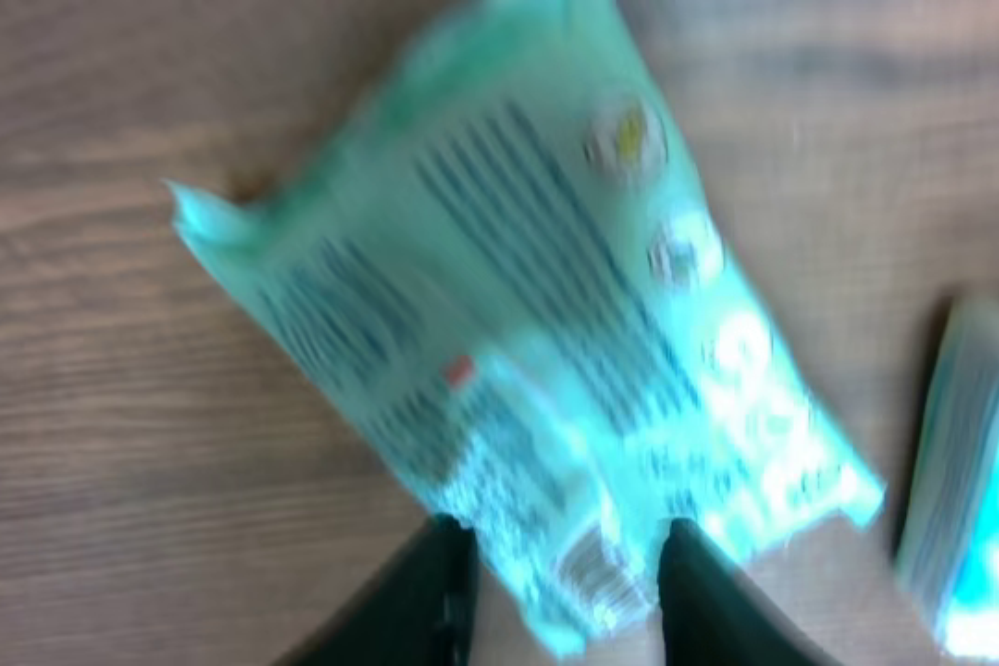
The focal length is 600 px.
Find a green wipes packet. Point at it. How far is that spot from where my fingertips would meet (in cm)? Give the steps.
Where the fingertips would meet: at (553, 546), depth ≈ 9.5 cm
Green wipes packet: at (485, 271), depth ≈ 9.2 cm
Forward = object depth - fingertip depth = 9.2 - 9.5 = -0.3 cm
Right of the fingertips ≈ -1.0 cm
Down from the fingertips ≈ -4.3 cm
Total distance = √(forward² + right² + down²) = √((-0.3)² + (-1.0)² + (-4.3)²) = 4.4 cm
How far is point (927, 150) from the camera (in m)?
0.109
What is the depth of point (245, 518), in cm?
14.7
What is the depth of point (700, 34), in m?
0.103
